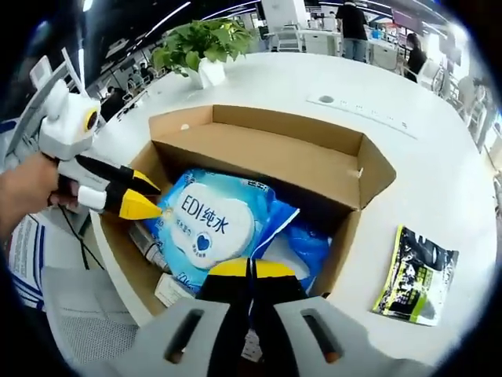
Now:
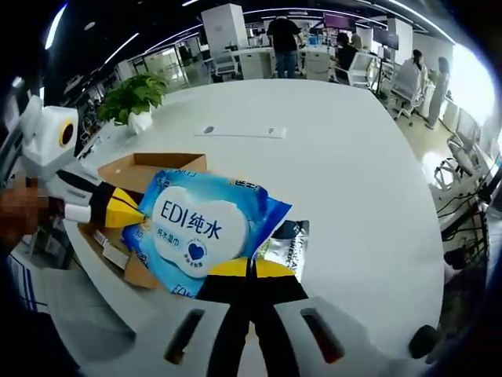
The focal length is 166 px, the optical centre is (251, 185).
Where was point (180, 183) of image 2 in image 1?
moved
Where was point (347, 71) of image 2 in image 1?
[416, 74]
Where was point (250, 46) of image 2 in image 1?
[311, 28]
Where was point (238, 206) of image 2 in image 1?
moved
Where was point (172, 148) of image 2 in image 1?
[275, 109]
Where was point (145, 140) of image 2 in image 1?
[218, 94]
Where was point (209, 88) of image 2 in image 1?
[292, 55]
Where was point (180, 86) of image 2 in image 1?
hidden
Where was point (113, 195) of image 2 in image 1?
moved
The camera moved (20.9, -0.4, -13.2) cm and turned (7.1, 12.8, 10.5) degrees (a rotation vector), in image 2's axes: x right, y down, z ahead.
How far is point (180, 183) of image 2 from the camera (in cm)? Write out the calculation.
In image 1: it moved, so can't triangulate
Estimated depth ≈ 16.2 cm
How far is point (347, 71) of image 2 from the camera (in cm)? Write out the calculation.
In image 1: (416, 74)
Lens distortion: too large to triangulate
Estimated depth ≈ 154.3 cm
